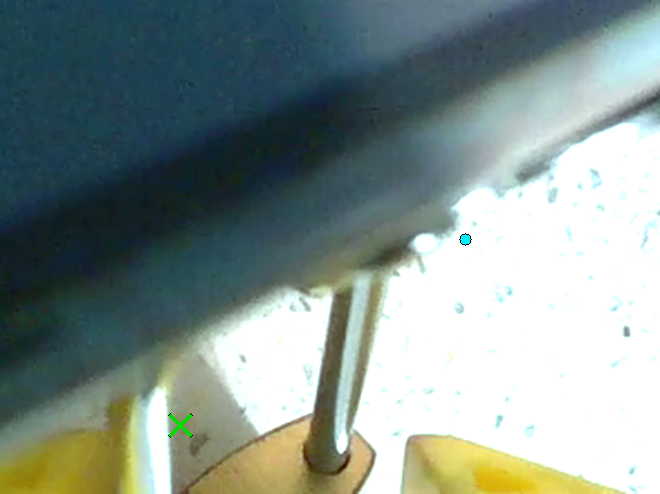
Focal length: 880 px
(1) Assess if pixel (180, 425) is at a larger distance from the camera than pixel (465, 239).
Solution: No
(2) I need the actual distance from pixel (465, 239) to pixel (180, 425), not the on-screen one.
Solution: 0.050 m
